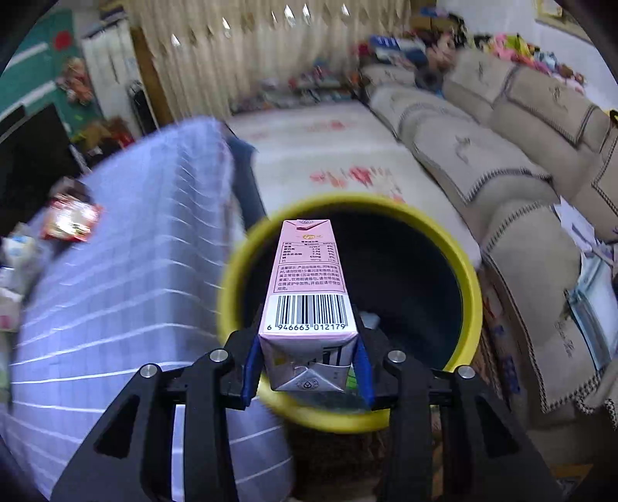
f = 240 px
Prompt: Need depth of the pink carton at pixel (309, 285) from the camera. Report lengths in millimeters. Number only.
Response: 113

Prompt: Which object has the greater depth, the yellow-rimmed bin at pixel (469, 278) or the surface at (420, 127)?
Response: surface at (420, 127)

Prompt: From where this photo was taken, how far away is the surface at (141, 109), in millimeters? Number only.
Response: 1526

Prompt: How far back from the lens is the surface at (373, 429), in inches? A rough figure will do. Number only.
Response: 5

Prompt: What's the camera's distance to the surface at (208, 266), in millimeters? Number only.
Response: 218

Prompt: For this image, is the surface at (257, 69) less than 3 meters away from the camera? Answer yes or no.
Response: yes

